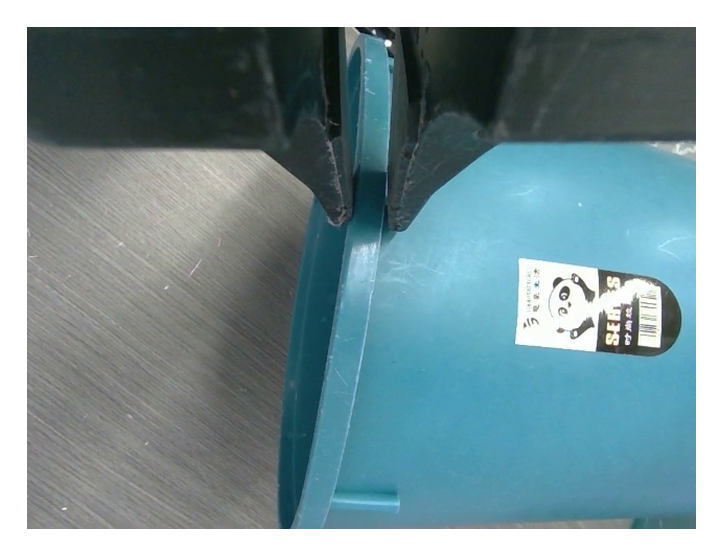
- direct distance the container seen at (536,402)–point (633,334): 4.3 centimeters
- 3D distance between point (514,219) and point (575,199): 2.7 centimeters
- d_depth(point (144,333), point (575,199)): 15.7 centimeters
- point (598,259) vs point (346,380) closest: Point (346,380)
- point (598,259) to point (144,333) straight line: 28.9 centimeters
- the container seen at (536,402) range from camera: 15.2 centimeters
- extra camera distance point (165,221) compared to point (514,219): 18.2 centimeters
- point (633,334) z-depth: 15.8 centimeters
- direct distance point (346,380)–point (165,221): 25.5 centimeters
